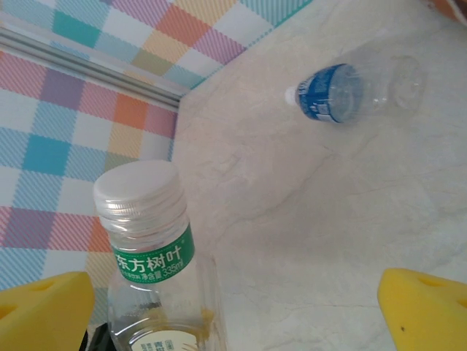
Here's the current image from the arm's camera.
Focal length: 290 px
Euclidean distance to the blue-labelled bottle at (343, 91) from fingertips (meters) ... 0.296
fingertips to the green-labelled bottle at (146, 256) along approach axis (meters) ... 0.034
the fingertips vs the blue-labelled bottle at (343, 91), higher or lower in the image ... lower
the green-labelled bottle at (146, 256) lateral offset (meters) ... 0.040 left
